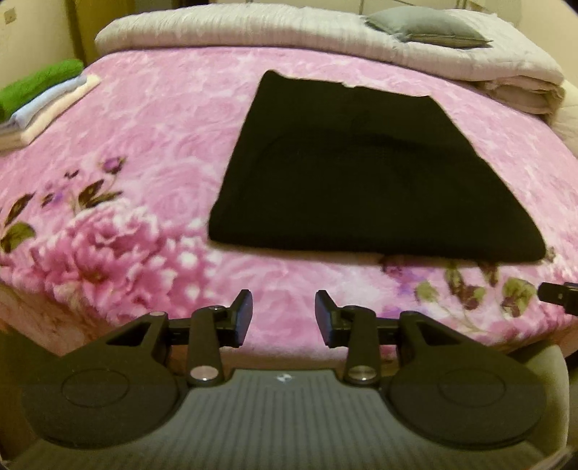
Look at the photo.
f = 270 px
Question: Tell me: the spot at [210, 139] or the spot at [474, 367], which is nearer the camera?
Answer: the spot at [474, 367]

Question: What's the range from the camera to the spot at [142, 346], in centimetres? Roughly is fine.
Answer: 7 centimeters

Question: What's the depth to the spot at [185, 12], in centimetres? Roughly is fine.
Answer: 67 centimeters

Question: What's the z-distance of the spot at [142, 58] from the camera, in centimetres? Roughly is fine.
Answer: 65 centimeters

